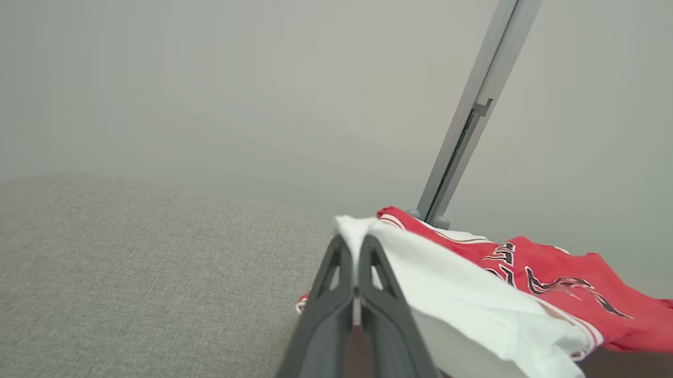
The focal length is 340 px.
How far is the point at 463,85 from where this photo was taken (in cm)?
63.9

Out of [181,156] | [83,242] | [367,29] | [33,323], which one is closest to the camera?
[33,323]

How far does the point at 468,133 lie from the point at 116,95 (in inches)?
26.10

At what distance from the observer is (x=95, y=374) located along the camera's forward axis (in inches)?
7.09

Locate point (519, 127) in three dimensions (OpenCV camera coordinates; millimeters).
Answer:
(364, -123, 664)

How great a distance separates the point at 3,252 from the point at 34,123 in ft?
1.837

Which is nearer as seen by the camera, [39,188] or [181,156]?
[39,188]

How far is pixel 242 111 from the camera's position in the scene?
2.172 ft

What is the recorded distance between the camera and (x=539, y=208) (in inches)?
29.06

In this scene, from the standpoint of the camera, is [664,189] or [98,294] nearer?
[98,294]

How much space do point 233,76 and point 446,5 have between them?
1.272ft

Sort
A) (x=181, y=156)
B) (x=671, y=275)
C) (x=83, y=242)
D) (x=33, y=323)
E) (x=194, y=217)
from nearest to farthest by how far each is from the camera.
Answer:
(x=33, y=323)
(x=83, y=242)
(x=194, y=217)
(x=181, y=156)
(x=671, y=275)

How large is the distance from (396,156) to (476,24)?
0.888 ft

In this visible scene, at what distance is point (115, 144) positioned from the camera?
2.269 feet

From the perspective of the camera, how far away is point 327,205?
0.736 metres

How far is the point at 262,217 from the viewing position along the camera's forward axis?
36.3cm

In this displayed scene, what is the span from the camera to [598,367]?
0.246m

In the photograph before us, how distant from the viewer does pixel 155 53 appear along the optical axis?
2.042 ft

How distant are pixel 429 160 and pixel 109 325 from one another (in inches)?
23.98

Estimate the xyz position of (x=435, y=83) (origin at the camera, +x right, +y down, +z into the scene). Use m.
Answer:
(0.184, -0.195, 0.638)

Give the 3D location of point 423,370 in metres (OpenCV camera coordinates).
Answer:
(0.016, 0.034, 0.059)

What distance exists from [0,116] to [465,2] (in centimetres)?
87.0

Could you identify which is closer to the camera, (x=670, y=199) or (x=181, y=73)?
(x=181, y=73)
